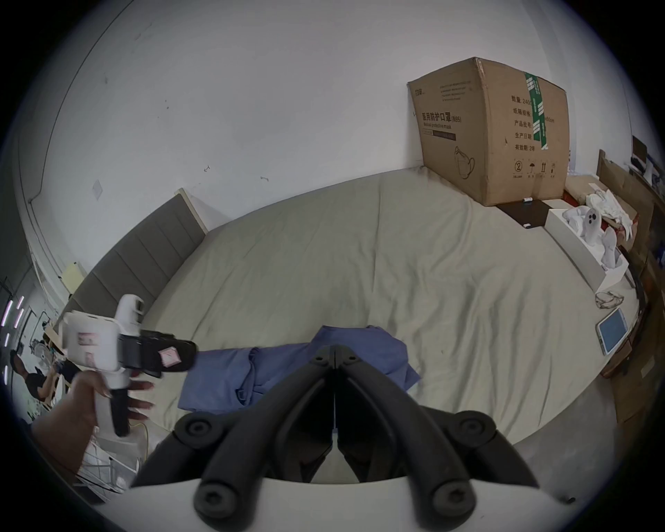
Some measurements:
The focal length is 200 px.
the spot at (x=368, y=233)-to-spot at (x=328, y=188) depth gap: 17.9 in
sensor-to-spot at (x=402, y=218) distance: 23.1 in
the spot at (x=440, y=336) camera range: 11.3 in
the spot at (x=303, y=211) depth from viewpoint: 34.0 in
